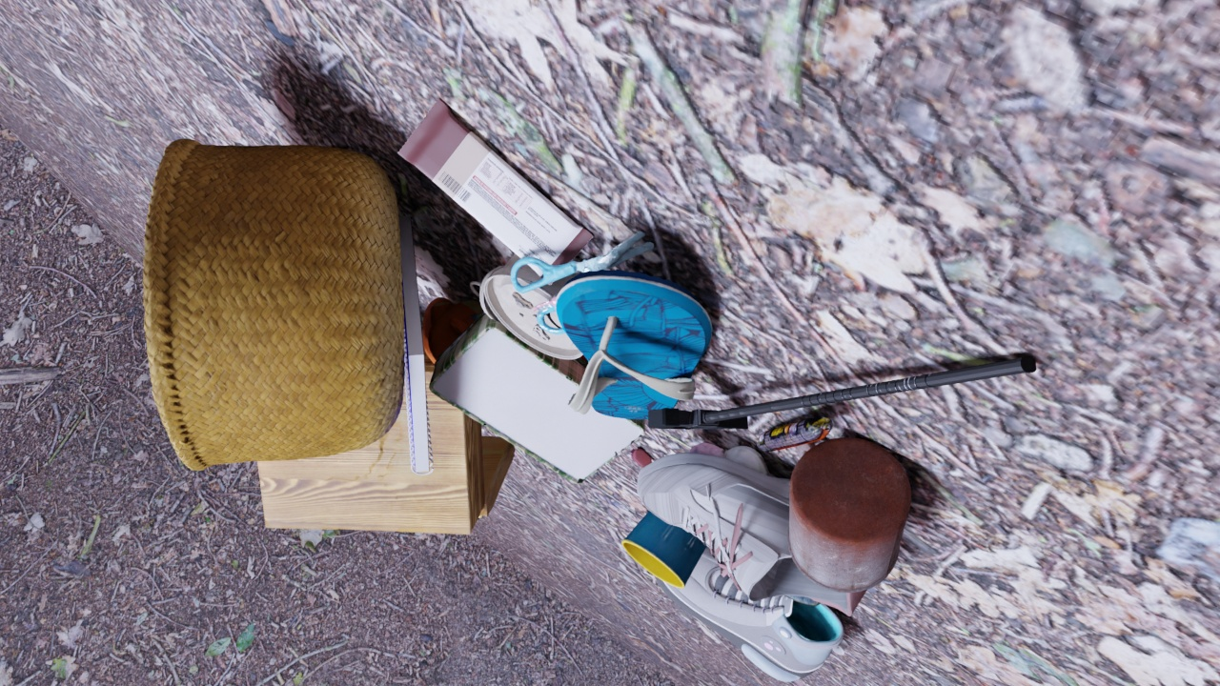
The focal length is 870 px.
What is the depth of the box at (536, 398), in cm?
88.5
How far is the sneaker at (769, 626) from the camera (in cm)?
109.7
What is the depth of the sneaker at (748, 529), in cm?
78.6
